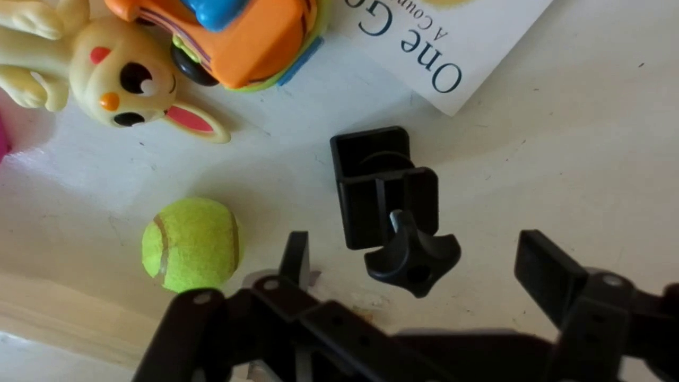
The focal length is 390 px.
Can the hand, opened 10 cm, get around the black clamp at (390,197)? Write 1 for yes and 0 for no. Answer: 1
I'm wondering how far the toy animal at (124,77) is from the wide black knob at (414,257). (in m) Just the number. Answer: 0.161
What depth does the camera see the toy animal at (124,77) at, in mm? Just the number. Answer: 189
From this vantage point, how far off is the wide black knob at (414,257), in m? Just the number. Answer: 0.162
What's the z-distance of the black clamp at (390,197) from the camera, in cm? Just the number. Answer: 20.4
